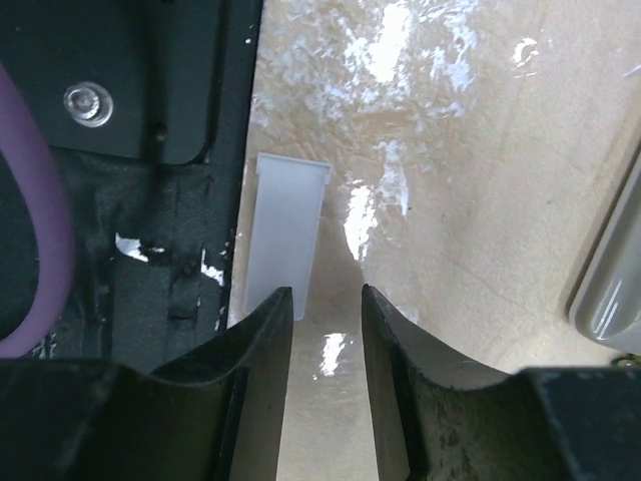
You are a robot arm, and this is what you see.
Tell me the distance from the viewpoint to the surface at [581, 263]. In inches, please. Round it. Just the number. 7
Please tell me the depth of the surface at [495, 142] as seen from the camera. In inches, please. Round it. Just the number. 6
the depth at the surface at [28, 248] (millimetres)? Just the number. 131
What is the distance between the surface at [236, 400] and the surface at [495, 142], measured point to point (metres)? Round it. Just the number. 0.13
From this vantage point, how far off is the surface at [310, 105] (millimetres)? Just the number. 138
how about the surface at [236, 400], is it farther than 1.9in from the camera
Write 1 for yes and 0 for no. 1
